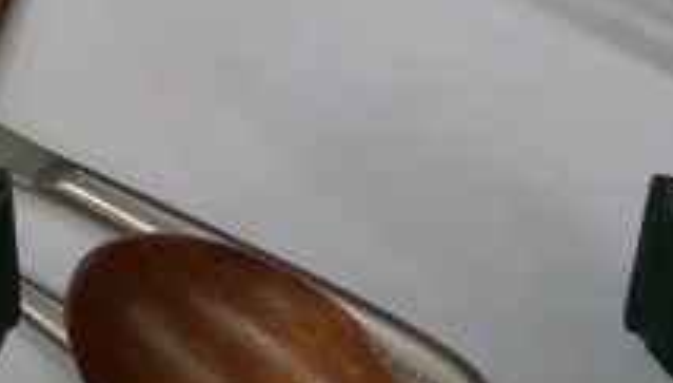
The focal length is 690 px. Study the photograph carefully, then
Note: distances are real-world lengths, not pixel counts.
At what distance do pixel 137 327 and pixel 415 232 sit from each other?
6.4 centimetres

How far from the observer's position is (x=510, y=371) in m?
0.136

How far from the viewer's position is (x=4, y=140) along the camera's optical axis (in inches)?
6.59

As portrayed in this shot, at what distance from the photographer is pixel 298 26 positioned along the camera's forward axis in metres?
0.193

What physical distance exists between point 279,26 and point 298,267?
77 mm

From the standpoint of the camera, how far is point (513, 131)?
168mm

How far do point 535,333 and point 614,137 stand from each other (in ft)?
0.177

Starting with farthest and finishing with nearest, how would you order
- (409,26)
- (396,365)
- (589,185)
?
(409,26) > (589,185) > (396,365)

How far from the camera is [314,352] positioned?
0.396ft

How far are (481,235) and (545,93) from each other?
0.146ft

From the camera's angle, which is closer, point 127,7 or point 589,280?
point 589,280

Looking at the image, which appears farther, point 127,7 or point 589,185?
point 127,7

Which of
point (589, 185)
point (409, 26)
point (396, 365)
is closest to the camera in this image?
point (396, 365)

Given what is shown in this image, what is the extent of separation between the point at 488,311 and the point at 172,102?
0.310 ft

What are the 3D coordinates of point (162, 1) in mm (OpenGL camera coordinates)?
(-53, 58, -203)

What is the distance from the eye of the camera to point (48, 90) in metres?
0.184

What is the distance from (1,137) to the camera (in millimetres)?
168

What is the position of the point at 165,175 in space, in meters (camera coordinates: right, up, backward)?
(-0.042, 0.004, -0.165)

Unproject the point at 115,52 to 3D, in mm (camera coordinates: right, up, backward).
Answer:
(-64, 40, -191)

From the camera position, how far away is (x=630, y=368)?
0.135m

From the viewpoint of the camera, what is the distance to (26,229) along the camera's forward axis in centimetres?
15.7

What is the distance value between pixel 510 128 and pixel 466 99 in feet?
0.044

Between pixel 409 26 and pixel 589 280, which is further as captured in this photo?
pixel 409 26
